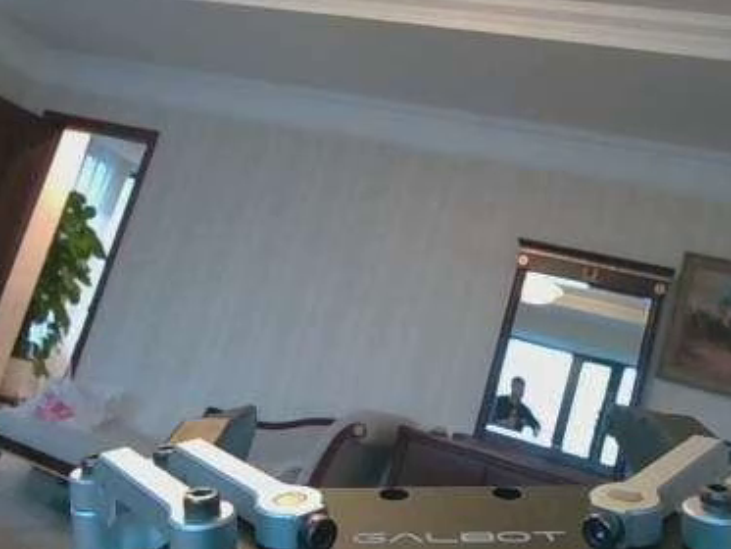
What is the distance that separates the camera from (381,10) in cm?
320.7

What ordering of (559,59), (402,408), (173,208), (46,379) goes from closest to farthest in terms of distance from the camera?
1. (559,59)
2. (402,408)
3. (173,208)
4. (46,379)

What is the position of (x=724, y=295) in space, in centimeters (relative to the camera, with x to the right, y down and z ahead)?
(162.7, 9.4, 344.4)

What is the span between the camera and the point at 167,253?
4469 mm

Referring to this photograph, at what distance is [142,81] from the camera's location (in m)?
4.79

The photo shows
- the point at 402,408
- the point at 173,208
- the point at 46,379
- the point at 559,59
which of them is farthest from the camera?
the point at 46,379

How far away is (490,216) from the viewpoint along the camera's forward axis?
3886 mm

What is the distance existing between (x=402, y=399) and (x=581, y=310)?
966 mm

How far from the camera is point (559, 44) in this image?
299.0cm

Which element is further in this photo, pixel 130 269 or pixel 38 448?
pixel 130 269

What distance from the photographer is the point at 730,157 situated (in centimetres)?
352.9

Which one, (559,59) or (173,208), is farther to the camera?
(173,208)

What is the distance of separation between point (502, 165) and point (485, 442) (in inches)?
54.34

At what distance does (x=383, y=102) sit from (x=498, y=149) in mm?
704

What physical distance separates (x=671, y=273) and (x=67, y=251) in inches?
151.67

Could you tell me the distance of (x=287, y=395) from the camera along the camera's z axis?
13.249 feet

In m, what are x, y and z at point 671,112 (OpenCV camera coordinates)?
(1.330, -0.703, 3.282)

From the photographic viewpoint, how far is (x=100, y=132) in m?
4.80

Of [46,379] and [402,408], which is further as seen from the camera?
[46,379]

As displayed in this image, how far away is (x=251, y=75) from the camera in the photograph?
4.38 m

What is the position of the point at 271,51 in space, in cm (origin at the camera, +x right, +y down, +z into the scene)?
(-48.4, -114.7, 395.4)

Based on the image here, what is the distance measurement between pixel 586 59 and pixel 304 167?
1770mm

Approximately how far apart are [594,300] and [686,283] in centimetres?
42.3
